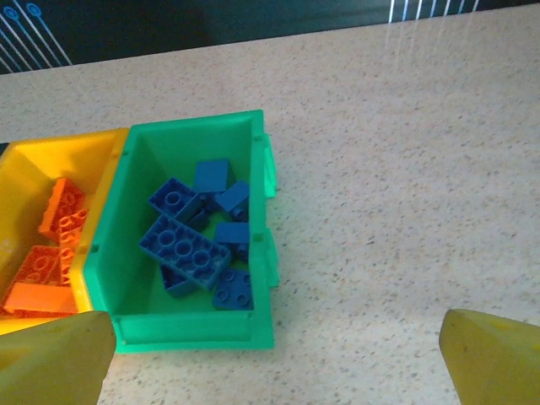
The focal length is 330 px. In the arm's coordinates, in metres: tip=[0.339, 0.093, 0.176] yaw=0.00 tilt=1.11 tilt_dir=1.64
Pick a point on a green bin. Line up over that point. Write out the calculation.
Green bin: pixel (194, 135)
Spot straight below the gripper: (309, 400)
Error right in the image ≈ -0.083 m
Error up in the image ≈ 0.195 m
Image right, in the arm's axes = (cos(yaw), sin(yaw)) = (cos(0.00), sin(0.00)) = (1.000, 0.000)
Image up, in the arm's axes = (-sin(yaw), cos(yaw)) = (0.000, 1.000)
Move = error right × image right + error up × image up = -0.083 × (1.000, 0.000) + 0.195 × (0.000, 1.000) = (-0.083, 0.195) m
Target = tip + move = (0.339, 0.093) + (-0.083, 0.195) = (0.256, 0.288) m
Length of the move = √((-0.083)² + 0.195²) = 0.212 m
Lined up to begin with (within 0.02 m)? 0.212 ≥ 0.02, so no
